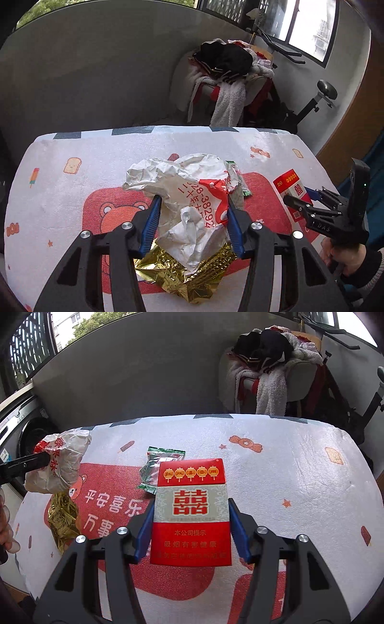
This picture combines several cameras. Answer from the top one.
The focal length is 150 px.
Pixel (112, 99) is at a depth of 32.6 in.
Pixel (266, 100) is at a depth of 44.4 in.
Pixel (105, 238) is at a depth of 2.6 in.
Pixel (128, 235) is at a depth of 2.7 in.
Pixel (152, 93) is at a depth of 39.5 in.
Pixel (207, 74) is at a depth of 33.4 in.
